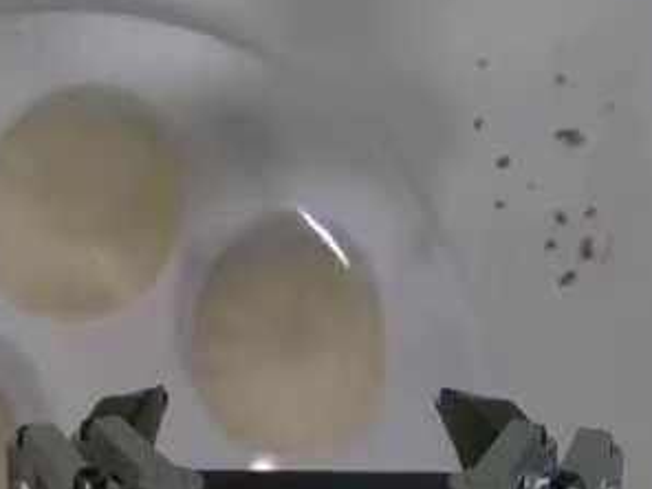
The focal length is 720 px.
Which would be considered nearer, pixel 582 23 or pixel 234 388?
pixel 234 388

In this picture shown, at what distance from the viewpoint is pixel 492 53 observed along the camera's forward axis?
13.13 inches

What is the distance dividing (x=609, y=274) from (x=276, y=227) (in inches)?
6.28

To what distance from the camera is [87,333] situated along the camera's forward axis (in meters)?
0.28

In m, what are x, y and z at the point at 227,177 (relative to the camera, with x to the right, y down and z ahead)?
(-0.041, -0.028, 0.294)

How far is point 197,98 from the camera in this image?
0.947 feet

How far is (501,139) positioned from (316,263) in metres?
0.10

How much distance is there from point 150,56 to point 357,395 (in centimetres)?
16.3

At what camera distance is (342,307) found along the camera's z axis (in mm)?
307

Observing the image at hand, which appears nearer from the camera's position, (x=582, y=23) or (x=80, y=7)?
(x=80, y=7)

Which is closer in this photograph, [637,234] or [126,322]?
[126,322]

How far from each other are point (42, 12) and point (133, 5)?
36mm

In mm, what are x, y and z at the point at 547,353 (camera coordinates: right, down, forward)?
(99, 49, 334)

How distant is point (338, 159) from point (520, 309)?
10.7cm

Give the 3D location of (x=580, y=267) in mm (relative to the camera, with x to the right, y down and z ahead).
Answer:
(116, 11, 341)

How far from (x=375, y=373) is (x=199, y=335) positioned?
0.251 feet

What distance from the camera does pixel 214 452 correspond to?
11.37 inches

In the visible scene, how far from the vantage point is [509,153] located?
1.094ft

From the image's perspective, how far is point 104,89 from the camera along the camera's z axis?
0.28 m

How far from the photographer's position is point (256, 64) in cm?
29.5

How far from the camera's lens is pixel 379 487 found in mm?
163
